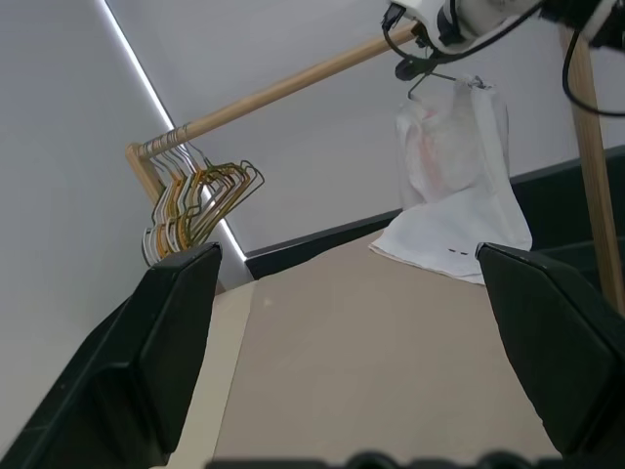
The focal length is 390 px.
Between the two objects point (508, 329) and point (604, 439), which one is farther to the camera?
point (508, 329)

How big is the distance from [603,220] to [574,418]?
0.815 meters

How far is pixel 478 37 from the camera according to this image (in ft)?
1.320

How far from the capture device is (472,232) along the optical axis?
1.941ft

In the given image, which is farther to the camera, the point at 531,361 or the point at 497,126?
the point at 497,126

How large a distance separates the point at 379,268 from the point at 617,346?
0.560m

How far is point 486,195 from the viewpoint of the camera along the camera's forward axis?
57.6 cm

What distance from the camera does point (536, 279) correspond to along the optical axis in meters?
0.077

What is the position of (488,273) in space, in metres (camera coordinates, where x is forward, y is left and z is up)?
(0.098, -0.045, -0.010)

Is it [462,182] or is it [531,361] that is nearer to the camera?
[531,361]

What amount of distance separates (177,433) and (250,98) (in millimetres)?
705

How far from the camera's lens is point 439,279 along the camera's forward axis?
523 millimetres

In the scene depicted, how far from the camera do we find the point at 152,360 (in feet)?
0.205

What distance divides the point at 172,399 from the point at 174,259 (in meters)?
0.030

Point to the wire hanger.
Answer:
(422, 83)

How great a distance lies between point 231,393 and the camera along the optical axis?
0.494 meters

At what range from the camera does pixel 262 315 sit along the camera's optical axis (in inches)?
25.47

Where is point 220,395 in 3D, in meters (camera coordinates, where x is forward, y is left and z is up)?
(0.500, 0.119, -0.208)
